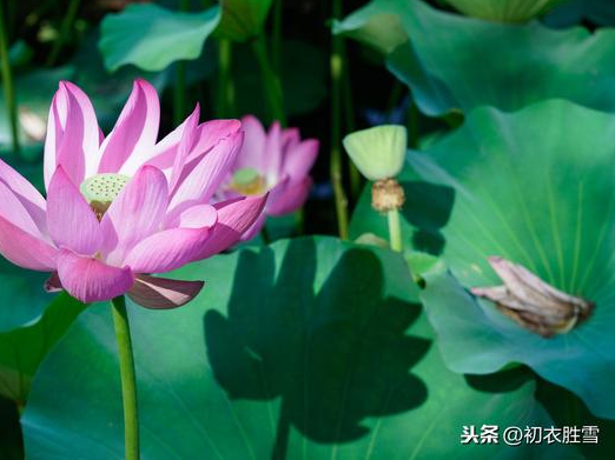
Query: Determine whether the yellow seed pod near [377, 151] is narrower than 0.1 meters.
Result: yes
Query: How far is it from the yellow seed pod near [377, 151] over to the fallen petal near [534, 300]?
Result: approximately 0.175 meters
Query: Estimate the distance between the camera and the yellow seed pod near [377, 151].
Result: approximately 1.036 meters
